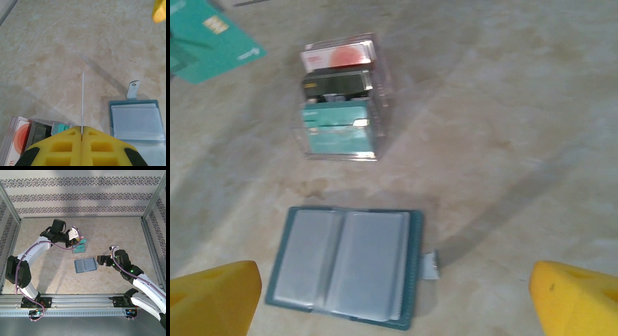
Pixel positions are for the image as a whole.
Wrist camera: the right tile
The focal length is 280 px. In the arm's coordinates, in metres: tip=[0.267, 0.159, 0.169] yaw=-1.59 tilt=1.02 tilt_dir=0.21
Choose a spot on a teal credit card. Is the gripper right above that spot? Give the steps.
Teal credit card: pixel (212, 39)
Going straight down, the gripper lands at: (462, 307)
Gap right in the picture ~ -0.103 m
Gap up in the picture ~ 0.133 m
Picture right, in the arm's axes = (cos(yaw), sin(yaw)) = (cos(-1.59), sin(-1.59)) = (-0.019, -1.000)
Picture up, in the arm's axes = (-sin(yaw), cos(yaw)) = (1.000, -0.019)
Move = gap right * picture right + gap up * picture up = -0.103 * (-0.019, -1.000) + 0.133 * (1.000, -0.019) = (0.135, 0.100) m
New position = tip + move = (0.267, 0.159) + (0.135, 0.100) = (0.402, 0.259) m
Length of the move = sqrt(0.135**2 + 0.100**2) = 0.168 m
Lined up (within 0.02 m)? 0.168 >= 0.02, so no
